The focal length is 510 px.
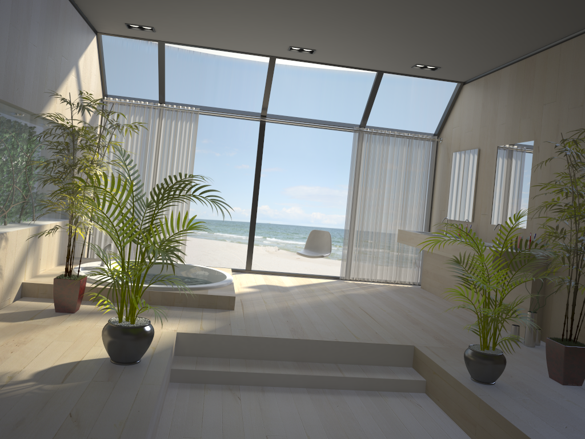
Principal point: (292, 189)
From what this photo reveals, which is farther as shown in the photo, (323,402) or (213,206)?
(213,206)

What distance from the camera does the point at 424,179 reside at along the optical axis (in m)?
7.04

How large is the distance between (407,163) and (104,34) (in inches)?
165

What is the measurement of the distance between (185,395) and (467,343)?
2329 millimetres

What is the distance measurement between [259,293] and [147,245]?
263 centimetres

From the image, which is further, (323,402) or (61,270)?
(61,270)

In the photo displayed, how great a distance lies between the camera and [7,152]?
388 centimetres

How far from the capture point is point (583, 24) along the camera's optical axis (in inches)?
168

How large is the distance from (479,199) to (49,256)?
15.3 ft

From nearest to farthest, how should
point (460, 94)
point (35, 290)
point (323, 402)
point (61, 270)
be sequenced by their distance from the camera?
point (323, 402)
point (35, 290)
point (61, 270)
point (460, 94)

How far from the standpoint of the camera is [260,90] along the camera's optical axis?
1710 centimetres

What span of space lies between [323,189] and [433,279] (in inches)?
422

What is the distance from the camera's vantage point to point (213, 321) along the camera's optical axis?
411 cm

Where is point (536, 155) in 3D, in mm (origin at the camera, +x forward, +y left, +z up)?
(4883, -2353, 328)

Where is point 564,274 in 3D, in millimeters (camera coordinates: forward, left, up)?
(4334, -2328, -728)

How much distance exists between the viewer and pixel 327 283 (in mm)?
6531

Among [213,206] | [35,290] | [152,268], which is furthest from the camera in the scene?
[213,206]

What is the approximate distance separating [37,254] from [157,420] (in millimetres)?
2562

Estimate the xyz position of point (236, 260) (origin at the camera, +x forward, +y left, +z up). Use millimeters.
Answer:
(16963, 1888, -2388)

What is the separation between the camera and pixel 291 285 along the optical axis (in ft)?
20.2

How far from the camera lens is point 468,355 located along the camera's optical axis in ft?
10.6

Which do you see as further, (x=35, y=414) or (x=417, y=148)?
(x=417, y=148)

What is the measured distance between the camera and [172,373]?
3.44 m
